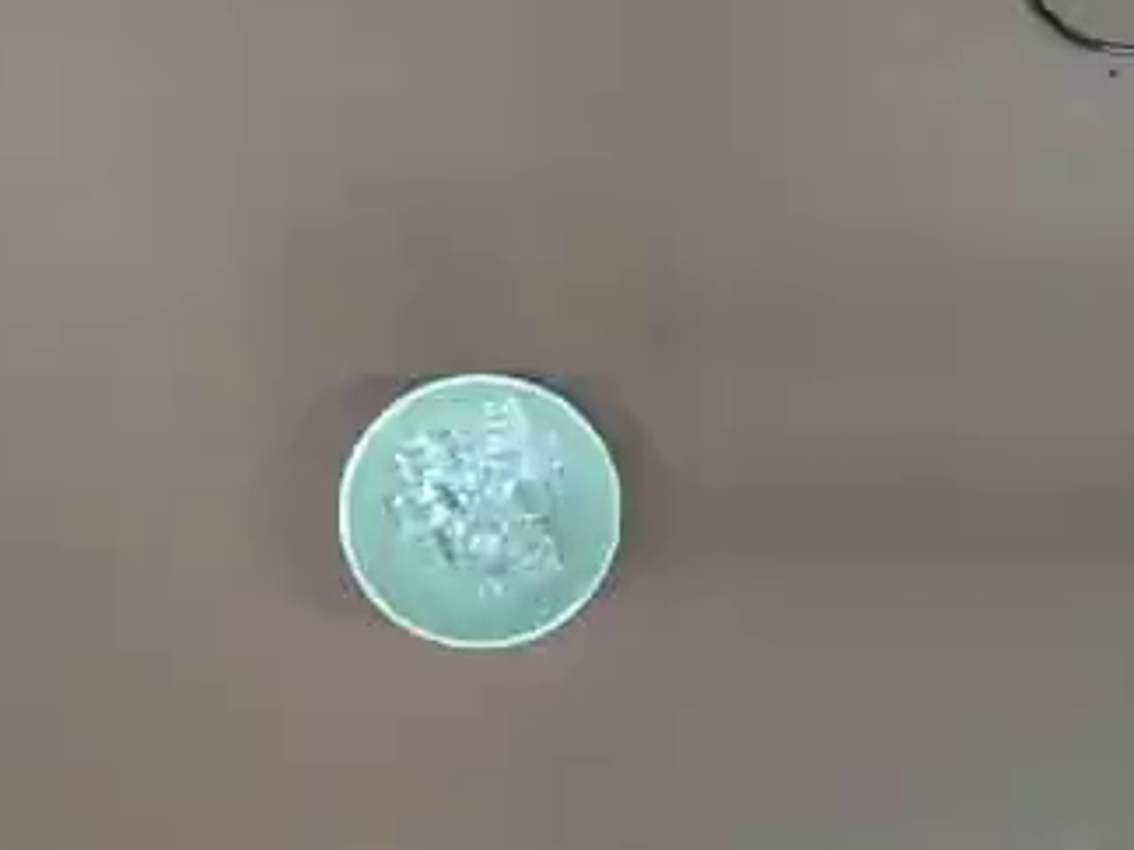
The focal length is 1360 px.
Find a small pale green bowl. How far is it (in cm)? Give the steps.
Position in the image: (421, 596)
Edges: (341, 512), (621, 512)
Span in pixels = 621 - 341 = 280 px
True span: about 12.2 cm
Distance from the camera = focal length * true span / span in pixels = 1360 * 12.2 / 280 = 59.3 cm
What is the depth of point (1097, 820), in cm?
65.9
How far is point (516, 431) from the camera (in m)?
0.613
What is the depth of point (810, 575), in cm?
63.9
